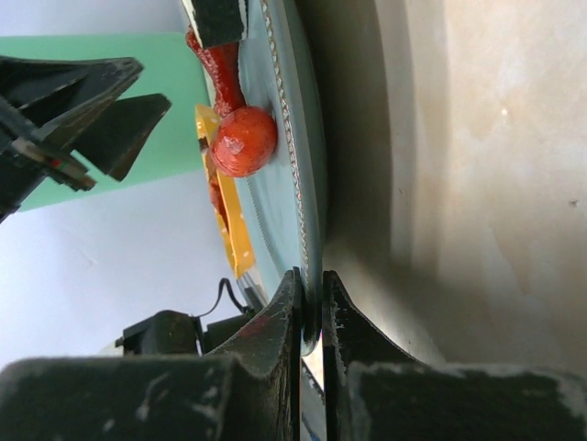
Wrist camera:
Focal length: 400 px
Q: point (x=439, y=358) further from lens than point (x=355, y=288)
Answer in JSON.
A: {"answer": false}
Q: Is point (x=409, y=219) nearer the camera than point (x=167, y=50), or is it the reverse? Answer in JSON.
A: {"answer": "point (x=409, y=219)"}
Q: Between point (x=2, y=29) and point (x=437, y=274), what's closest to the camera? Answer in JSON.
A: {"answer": "point (x=437, y=274)"}
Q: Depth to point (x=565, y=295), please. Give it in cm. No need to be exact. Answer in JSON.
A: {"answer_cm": 6}
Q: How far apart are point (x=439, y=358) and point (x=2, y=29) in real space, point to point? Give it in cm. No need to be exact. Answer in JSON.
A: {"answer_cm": 80}
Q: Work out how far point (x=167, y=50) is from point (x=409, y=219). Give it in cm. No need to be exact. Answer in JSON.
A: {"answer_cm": 49}
